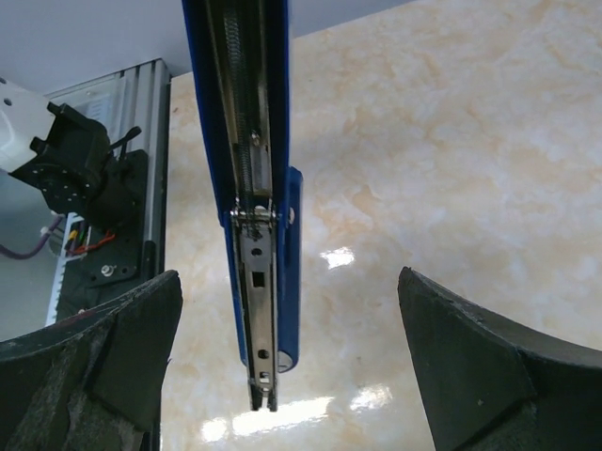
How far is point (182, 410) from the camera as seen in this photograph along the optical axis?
1.142 feet

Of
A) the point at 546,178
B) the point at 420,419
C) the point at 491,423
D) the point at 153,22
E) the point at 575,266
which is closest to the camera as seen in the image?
the point at 491,423

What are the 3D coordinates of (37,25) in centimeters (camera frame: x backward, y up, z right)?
(-55.7, 31.0, -40.3)

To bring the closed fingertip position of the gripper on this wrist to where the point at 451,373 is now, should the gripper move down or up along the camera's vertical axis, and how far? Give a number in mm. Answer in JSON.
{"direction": "down", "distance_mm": 19}

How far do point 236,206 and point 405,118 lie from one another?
387 millimetres

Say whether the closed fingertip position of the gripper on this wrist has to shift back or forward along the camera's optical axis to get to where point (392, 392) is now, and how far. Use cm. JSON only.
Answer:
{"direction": "forward", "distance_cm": 16.7}

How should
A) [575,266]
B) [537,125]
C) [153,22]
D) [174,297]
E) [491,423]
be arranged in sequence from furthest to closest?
[153,22] → [537,125] → [575,266] → [174,297] → [491,423]

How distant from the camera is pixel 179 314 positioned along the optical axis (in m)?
0.14

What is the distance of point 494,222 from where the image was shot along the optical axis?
0.36m

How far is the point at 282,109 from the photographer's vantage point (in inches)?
3.88

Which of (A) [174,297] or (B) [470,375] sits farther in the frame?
(A) [174,297]

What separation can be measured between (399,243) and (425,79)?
0.24 meters

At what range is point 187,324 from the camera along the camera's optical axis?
1.275 ft

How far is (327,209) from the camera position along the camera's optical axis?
0.42m

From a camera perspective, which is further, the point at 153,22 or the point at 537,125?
the point at 153,22

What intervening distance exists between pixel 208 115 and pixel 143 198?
416mm

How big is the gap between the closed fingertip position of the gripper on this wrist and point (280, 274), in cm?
0.6

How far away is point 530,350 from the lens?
0.243 ft

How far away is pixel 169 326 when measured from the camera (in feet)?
0.43

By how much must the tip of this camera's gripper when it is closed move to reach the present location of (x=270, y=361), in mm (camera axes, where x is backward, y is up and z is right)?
(-28, -44, -11)

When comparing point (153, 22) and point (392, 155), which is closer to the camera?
point (392, 155)

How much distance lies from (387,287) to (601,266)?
0.619 ft

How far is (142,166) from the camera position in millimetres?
503

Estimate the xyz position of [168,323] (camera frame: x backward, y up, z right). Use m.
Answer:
(-0.131, -0.034, -0.047)

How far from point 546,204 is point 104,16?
656 millimetres

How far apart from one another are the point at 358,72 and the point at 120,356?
0.50 meters

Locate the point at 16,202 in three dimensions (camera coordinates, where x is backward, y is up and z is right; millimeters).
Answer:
(-540, 39, -422)
